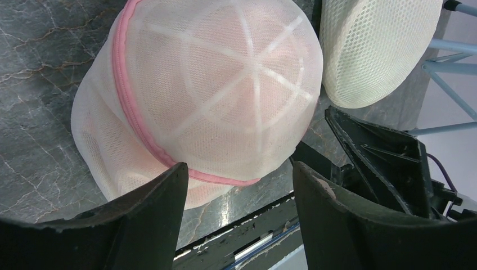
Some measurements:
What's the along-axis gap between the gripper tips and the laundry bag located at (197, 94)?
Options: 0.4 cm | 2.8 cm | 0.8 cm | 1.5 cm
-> 2.8 cm
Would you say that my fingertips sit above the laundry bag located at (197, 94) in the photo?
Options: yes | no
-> no
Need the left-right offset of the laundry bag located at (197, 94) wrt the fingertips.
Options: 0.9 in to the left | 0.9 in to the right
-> 0.9 in to the left
